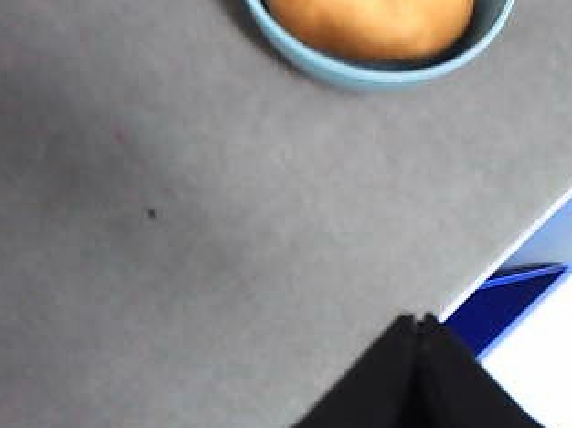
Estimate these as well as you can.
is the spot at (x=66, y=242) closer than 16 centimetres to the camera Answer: No
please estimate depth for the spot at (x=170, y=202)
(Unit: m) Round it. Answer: 0.36 metres
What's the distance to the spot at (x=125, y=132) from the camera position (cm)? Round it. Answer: 36 centimetres
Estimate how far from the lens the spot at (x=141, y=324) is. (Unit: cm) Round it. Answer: 34 centimetres
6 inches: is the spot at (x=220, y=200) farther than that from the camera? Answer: Yes
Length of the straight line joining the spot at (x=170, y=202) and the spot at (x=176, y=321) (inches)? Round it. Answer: 2 inches
